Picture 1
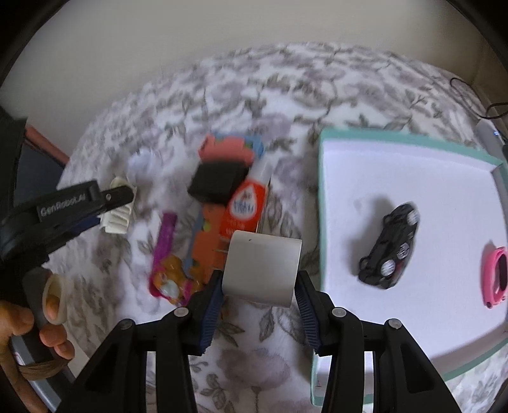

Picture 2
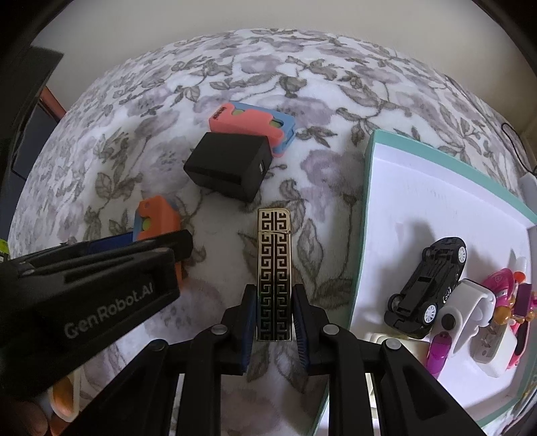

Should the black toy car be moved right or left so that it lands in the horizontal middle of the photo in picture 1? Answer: left
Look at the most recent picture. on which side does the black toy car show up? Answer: right
